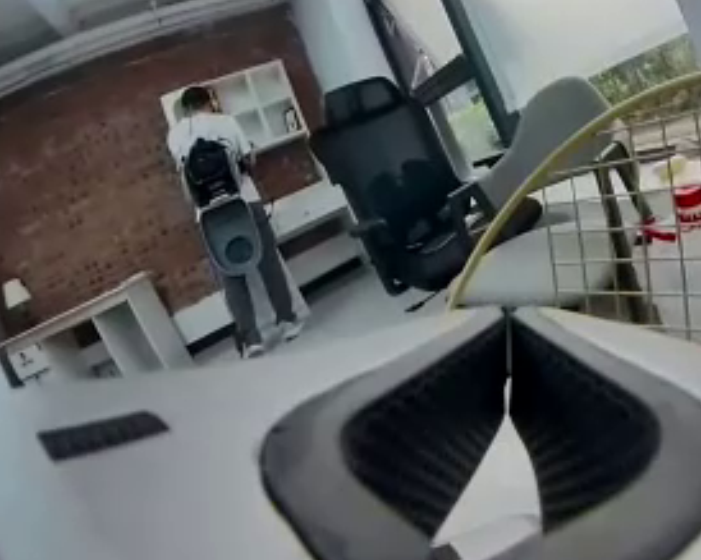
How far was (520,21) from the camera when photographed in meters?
1.261

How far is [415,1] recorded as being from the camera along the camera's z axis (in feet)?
6.472

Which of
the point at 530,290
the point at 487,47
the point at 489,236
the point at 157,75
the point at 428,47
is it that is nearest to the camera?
the point at 489,236

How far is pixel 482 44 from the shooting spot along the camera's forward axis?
1.543 m

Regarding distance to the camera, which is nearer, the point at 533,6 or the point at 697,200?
the point at 697,200

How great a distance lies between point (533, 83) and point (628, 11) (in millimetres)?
630

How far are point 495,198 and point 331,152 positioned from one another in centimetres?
74.6

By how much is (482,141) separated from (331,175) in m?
1.157

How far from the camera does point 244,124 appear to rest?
10.673ft

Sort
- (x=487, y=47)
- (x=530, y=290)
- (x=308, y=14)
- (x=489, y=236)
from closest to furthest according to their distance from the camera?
(x=489, y=236), (x=530, y=290), (x=487, y=47), (x=308, y=14)

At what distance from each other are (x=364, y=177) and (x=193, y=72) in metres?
2.711

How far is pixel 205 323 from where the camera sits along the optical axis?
146.00 inches

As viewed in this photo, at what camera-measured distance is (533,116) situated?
89.8cm

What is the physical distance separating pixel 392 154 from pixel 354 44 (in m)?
1.404

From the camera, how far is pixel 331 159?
1.509 m

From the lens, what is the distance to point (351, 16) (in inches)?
92.26

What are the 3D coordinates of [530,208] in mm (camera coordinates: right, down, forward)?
(564, -203, 1132)

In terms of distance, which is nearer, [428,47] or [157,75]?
[428,47]

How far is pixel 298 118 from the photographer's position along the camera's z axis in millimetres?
3328

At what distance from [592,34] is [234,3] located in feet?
10.493

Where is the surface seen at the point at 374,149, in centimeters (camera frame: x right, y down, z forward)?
(8.0, -51.2, 151.9)

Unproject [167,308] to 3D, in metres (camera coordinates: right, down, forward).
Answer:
(-1.587, 0.306, 3.631)

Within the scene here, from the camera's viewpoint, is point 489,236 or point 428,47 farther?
point 428,47
